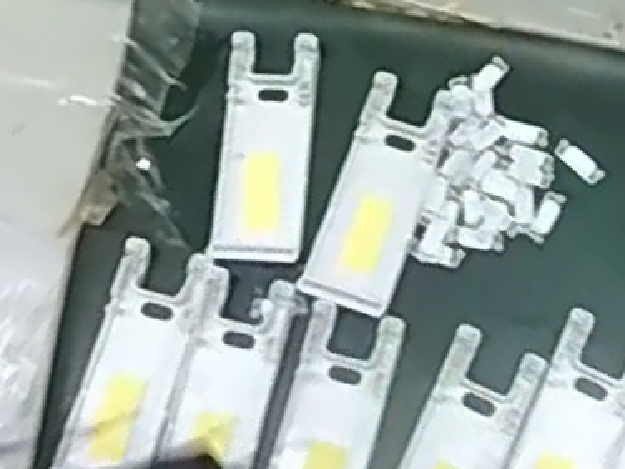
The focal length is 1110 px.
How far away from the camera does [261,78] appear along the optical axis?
508mm

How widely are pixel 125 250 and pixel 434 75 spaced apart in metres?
0.156

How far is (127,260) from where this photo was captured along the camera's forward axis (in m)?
0.493

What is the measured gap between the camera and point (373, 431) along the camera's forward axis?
18.39 inches

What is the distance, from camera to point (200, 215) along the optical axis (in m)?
0.502

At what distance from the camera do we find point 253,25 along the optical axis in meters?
0.511

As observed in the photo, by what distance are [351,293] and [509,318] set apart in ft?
0.222

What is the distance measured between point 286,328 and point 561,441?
123mm

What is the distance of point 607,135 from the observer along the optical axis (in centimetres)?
48.7

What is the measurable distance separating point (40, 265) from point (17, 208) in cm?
2.9

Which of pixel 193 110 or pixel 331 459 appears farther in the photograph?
pixel 193 110

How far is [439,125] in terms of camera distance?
0.493 m

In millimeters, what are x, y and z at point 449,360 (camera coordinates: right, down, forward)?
(57, 52, 466)

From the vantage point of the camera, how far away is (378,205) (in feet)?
1.600

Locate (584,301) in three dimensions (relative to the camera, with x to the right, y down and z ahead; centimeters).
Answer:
(11.5, 2.9, 46.7)

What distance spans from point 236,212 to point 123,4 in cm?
11.6

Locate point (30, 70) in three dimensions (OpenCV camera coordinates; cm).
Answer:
(-12.9, -7.6, 52.1)

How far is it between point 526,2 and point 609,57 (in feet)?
0.152

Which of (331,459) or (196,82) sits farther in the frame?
(196,82)

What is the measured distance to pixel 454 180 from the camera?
489mm
